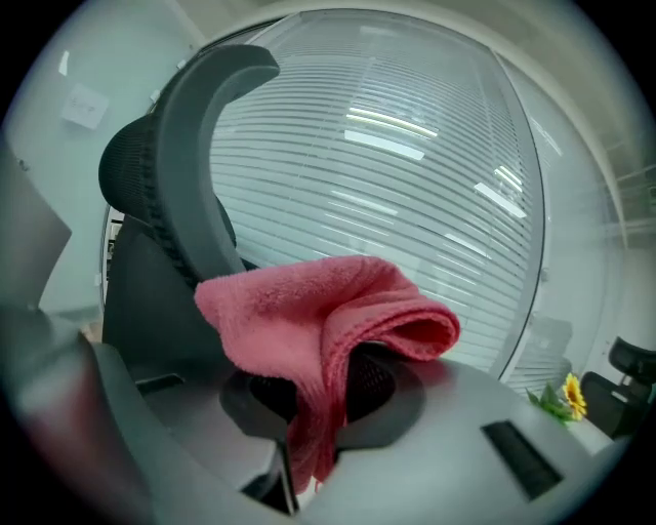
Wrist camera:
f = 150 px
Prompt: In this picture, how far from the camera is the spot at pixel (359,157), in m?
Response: approx. 0.281 m

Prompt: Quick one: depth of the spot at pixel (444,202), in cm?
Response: approx. 25.8 cm

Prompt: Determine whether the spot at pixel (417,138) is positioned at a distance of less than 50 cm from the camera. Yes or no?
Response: yes

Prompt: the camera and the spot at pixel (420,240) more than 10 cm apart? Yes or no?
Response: yes

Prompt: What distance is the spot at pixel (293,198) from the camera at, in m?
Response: approx. 0.310 m

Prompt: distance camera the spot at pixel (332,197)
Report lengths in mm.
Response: approx. 298 mm

